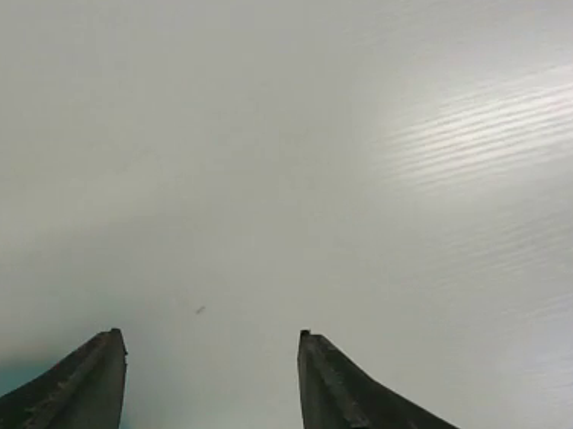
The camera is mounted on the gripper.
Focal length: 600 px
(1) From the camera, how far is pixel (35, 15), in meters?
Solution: 0.367 meters
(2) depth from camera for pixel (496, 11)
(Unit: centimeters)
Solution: 35.7 centimeters
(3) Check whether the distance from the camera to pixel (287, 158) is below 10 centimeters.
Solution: No
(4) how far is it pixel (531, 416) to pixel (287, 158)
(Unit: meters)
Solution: 0.214 meters
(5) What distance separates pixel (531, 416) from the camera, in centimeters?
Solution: 36.3 centimeters
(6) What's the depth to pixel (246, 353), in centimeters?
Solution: 36.9 centimeters
